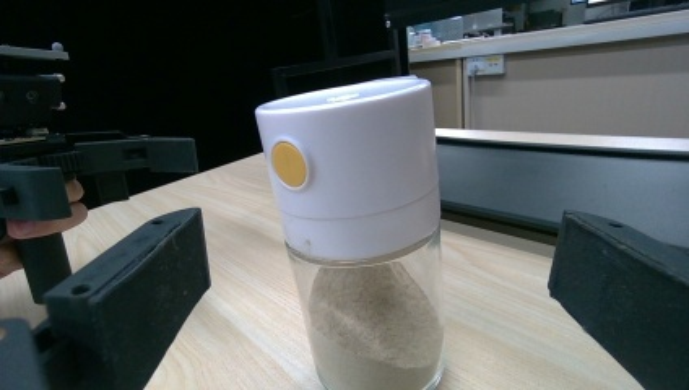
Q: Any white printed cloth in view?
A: No
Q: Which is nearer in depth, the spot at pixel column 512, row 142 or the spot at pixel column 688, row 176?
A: The spot at pixel column 688, row 176
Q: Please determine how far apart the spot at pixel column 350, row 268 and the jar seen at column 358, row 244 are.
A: 10 mm
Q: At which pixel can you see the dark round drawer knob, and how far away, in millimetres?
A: Not in frame
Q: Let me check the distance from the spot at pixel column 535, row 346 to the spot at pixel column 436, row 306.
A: 70 mm
